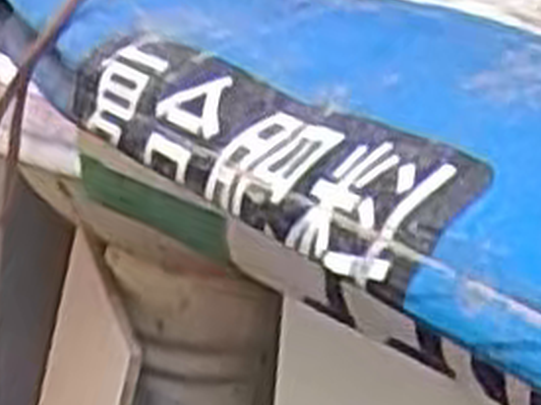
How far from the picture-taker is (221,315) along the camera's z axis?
3.611 feet

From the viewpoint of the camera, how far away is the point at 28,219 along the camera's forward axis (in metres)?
1.456

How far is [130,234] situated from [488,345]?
3.068 feet

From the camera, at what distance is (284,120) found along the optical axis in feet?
0.771

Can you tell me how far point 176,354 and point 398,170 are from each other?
0.926m

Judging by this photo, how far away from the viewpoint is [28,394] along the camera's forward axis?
161.8cm

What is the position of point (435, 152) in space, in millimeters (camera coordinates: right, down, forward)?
(25, -8, 201)

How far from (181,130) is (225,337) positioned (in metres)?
0.870

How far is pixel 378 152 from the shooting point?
208 millimetres

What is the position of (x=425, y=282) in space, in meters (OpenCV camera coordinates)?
(0.021, 0.011, 0.186)

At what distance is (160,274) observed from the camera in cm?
110.3

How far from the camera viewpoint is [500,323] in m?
0.171

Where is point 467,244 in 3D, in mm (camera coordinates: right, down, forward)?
(27, 6, 183)

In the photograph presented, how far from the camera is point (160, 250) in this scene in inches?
42.97

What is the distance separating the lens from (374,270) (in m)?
0.194

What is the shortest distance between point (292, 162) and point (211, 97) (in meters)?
0.033
